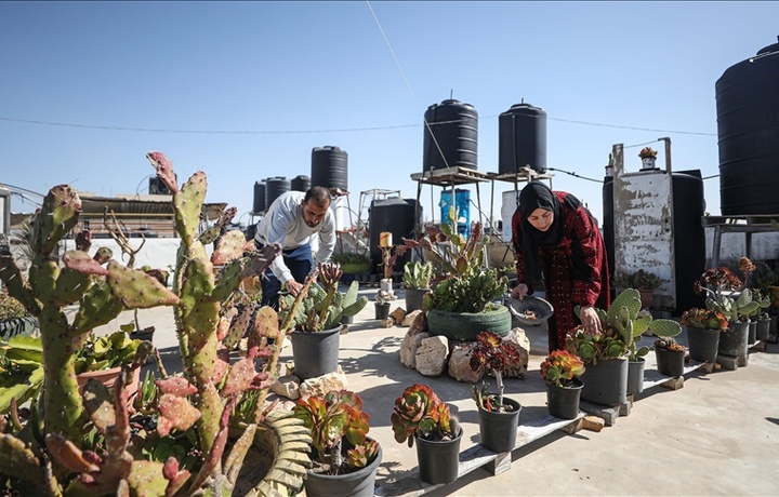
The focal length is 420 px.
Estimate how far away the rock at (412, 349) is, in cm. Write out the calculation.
Opposite edges: (425, 331), (409, 368)
True span ≈ 35.0 cm
Span in pixels = √((425 − 409)² + (368 − 331)²) = 40 px
Distance from the camera = focal length × true span / span in pixels = 420 × 35.0 / 40 = 367.5 cm
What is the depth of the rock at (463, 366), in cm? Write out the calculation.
Opposite edges: (464, 343), (464, 382)
True span ≈ 30.3 cm
Span in pixels = 382 − 343 = 39 px
Distance from the camera = focal length × true span / span in pixels = 420 × 30.3 / 39 = 326.3 cm
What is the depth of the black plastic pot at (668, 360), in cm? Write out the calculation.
Opposite edges: (656, 362), (684, 362)
True span ≈ 21.0 cm
Span in pixels = 684 − 656 = 28 px
Distance from the camera = focal length × true span / span in pixels = 420 × 21.0 / 28 = 315.0 cm
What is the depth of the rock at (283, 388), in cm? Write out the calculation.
Opposite edges: (271, 388), (299, 388)
True span ≈ 19.7 cm
Span in pixels = 299 − 271 = 28 px
Distance from the camera = focal length × true span / span in pixels = 420 × 19.7 / 28 = 295.5 cm
